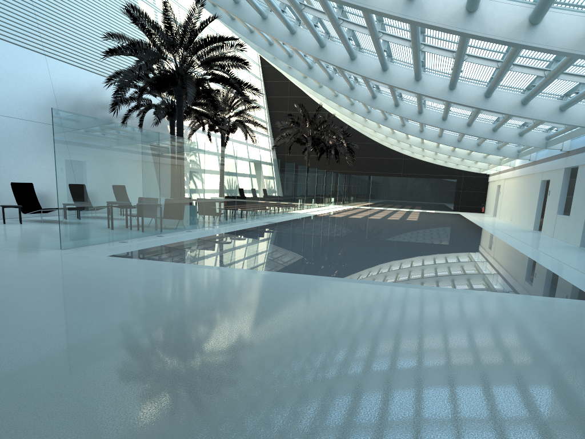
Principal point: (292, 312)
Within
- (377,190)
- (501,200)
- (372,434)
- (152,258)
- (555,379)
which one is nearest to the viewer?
(372,434)

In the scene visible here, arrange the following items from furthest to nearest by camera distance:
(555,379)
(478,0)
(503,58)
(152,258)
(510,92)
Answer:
(510,92) → (503,58) → (152,258) → (478,0) → (555,379)

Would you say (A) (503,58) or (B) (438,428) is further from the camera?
(A) (503,58)

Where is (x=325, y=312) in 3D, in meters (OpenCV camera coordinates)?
(0.39, 0.01, 5.97)

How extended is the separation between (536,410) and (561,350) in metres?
1.75

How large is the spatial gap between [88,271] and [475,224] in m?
22.7

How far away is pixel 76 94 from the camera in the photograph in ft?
64.9

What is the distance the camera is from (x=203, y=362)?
4137 mm

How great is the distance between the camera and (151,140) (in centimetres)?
1265

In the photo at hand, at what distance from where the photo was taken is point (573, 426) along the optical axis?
10.8 feet

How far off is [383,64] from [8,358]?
40.7ft

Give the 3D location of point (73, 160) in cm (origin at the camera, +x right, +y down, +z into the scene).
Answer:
(-437, -304, 997)

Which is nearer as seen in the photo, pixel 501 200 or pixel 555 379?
pixel 555 379

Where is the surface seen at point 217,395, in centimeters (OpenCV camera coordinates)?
(-52, 59, 350)

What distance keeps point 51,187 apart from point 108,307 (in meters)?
14.5

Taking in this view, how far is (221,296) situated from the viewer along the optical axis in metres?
6.56

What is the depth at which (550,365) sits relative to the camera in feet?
14.7

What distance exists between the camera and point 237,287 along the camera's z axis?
23.6 ft

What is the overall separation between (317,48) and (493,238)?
30.5ft

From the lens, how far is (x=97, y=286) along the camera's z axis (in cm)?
677

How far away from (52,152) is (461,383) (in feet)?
60.9

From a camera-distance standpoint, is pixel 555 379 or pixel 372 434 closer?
pixel 372 434

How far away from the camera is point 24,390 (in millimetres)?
3424
